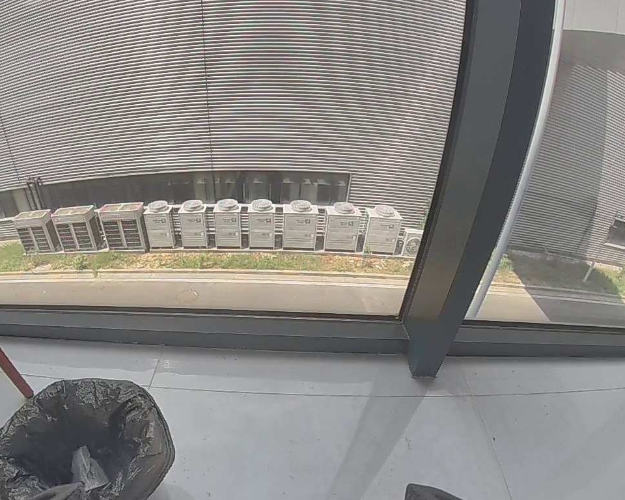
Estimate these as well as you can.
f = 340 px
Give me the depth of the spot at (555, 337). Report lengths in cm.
93.3
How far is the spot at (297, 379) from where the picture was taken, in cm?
75.8
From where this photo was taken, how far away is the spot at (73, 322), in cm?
77.4
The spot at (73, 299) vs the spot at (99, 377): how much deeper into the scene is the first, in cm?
13.5
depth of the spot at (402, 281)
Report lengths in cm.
87.2
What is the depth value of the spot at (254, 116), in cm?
65.7
